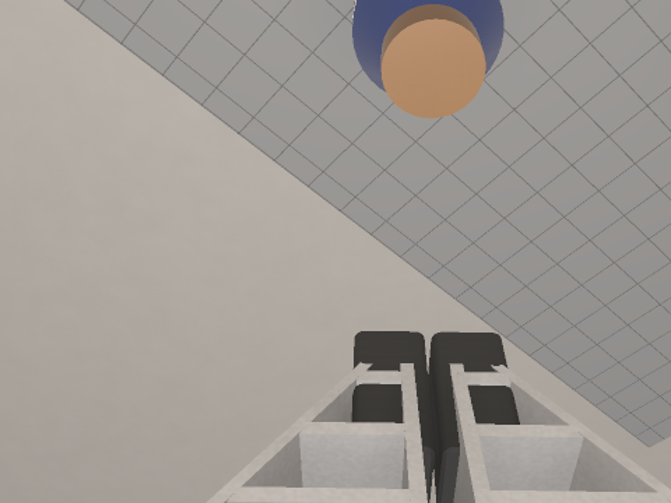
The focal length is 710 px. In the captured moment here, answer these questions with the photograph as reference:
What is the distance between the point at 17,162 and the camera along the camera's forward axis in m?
1.328

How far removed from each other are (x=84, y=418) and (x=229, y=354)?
441mm

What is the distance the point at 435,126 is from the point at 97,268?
126.5 centimetres

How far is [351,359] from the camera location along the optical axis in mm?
1589

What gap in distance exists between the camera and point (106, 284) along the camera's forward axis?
149.3 cm

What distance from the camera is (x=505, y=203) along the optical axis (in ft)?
1.138

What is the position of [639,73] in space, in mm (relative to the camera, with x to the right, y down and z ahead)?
(132, -77, 304)

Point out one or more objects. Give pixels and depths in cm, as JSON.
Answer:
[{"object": "bottle", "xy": [428, 50], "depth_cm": 20.1}]

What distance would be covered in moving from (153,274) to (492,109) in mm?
1240

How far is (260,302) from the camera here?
4.925 ft

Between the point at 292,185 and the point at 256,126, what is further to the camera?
the point at 292,185

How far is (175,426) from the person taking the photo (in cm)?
175.7

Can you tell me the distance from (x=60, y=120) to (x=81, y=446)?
3.013 feet

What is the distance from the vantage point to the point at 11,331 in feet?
5.213

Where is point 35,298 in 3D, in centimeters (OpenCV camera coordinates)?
(-63.0, 9.9, 152.6)

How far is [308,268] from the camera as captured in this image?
4.727 feet
